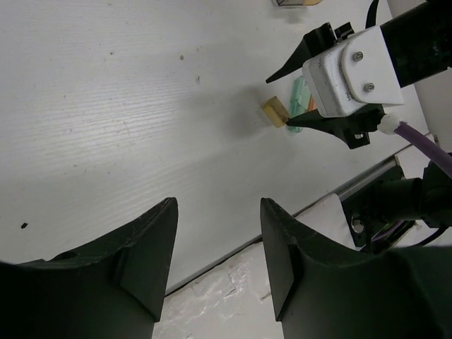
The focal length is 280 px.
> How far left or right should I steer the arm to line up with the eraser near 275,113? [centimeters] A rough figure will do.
Right: 6 cm
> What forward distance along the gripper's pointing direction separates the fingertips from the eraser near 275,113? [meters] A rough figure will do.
0.19 m
